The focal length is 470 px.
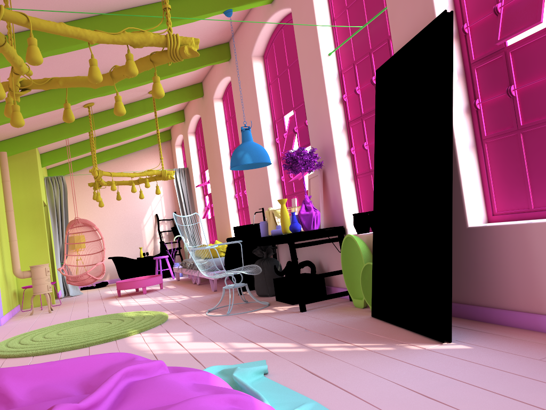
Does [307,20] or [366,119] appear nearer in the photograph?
[366,119]

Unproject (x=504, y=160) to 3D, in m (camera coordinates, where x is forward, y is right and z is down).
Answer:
(3.42, 1.68, -0.36)

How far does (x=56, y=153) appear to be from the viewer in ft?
34.9

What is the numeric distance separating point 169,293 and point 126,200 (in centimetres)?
566

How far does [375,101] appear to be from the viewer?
4.78m

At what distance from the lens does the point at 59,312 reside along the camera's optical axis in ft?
25.7

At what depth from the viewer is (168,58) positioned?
367cm

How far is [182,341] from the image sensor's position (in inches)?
168

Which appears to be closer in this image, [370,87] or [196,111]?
[370,87]

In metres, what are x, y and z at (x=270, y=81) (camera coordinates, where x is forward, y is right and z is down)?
(7.16, -0.04, -1.95)

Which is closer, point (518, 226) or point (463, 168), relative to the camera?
point (518, 226)

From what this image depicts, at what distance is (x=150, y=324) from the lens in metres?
5.17

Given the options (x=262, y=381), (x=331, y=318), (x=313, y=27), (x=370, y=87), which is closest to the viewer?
(x=262, y=381)

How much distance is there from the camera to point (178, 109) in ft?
38.1

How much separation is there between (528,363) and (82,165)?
12259mm

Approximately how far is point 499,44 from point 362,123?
1815 millimetres

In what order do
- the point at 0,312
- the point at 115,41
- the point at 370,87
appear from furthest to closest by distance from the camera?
the point at 0,312, the point at 370,87, the point at 115,41

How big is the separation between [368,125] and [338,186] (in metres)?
0.74

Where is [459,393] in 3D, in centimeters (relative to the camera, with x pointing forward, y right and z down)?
(224, 89, 87)

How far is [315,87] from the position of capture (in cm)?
544

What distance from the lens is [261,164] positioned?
6133mm

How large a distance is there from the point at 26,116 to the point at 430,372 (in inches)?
259

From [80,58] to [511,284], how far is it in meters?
5.77
